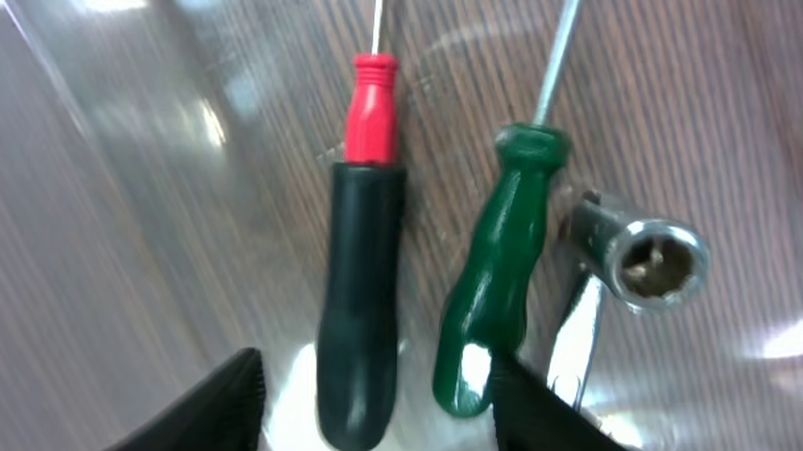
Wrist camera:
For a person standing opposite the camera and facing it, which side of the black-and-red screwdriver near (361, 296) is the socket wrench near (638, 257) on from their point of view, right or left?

left

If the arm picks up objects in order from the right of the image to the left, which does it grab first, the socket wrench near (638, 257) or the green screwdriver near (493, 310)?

the socket wrench

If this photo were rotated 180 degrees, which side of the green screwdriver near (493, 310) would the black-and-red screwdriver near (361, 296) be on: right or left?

right

